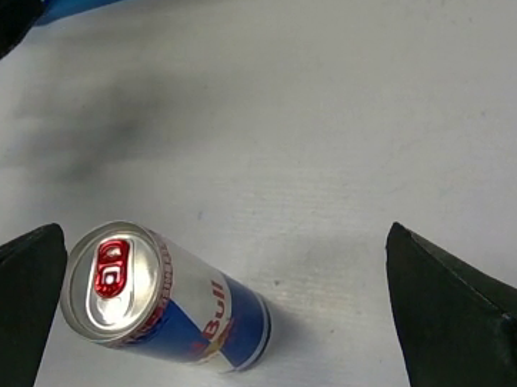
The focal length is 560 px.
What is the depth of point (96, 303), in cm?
22.9
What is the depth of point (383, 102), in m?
0.366
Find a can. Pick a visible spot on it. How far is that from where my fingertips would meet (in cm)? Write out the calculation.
Where the fingertips would meet: pixel (223, 242), depth: about 14.9 cm
Can: pixel (137, 296), depth: about 22.4 cm
Forward = object depth - fingertip depth = 22.4 - 14.9 = 7.5 cm
Right of the fingertips: about -3.7 cm
Down from the fingertips: about 3.1 cm
Straight-line distance = sqrt(forward^2 + right^2 + down^2) = sqrt(7.5^2 + (-3.7)^2 + 3.1^2) = 8.9 cm
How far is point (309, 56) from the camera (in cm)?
40.3
